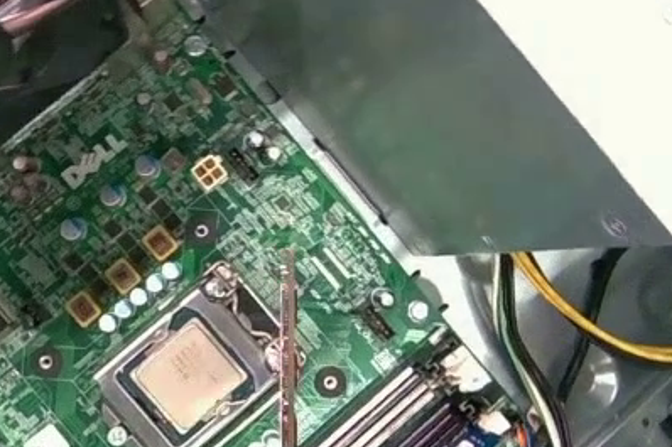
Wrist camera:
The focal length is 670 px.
Cropping away the half of the image with the CPU socket, which half would be kept, right or left?
Right.
To get the CPU socket centred in the shot as soon as possible, should the camera turn right or left?
Left.
